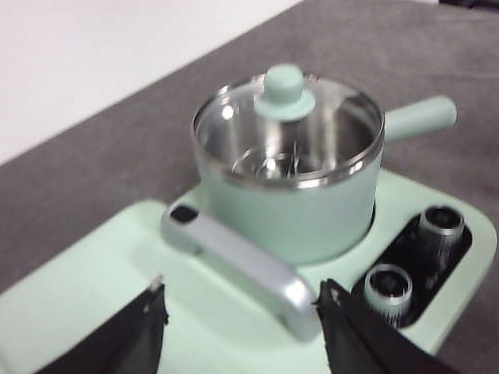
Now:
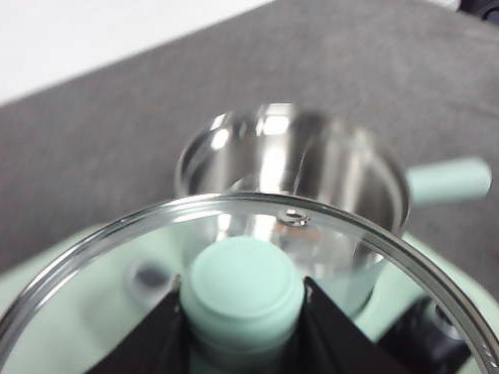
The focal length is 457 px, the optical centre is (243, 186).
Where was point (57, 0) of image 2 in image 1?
[78, 48]
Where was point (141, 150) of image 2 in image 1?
[165, 157]
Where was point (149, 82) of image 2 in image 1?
[163, 105]
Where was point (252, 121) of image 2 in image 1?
[250, 99]
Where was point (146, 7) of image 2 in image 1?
[152, 44]
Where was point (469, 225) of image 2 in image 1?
[459, 168]
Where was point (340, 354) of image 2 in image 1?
on the gripper
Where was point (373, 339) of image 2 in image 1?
[376, 253]
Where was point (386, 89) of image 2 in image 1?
[371, 75]
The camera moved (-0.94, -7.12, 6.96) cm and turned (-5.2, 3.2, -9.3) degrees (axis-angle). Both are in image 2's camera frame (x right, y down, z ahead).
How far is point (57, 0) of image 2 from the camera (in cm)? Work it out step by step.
Match in image 1: (78, 48)
Lens distortion: small
Corrected for the turn = (78, 48) rotated by (5.2, -3.2, 9.3) degrees = (72, -31)
Parallax in y = -31 − 0 = -31 px
Pixels from centre = -31 − 186 = -217 px
Depth = (focal length × move down − pixels from centre × move ahead) ÷ parallax = (457 × (-7.12) − (-217) × 6.96) ÷ (-31) = (-3253.84 − (-1510.32)) ÷ (-31) = -1743.52 ÷ (-31) = 56.2 cm
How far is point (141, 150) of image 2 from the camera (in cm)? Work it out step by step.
Match in image 1: (165, 157)
Lens distortion: small
Corrected for the turn = (165, 157) rotated by (5.2, -3.2, 9.3) degrees = (147, 100)
Parallax in y = 100 − 150 = -50 px
Pixels from centre = 100 − 186 = -86 px
Depth = (focal length × move down − pixels from centre × move ahead) ÷ parallax = (457 × (-7.12) − (-86) × 6.96) ÷ (-50) = (-3253.84 − (-598.56)) ÷ (-50) = -2655.28 ÷ (-50) = 53.1 cm
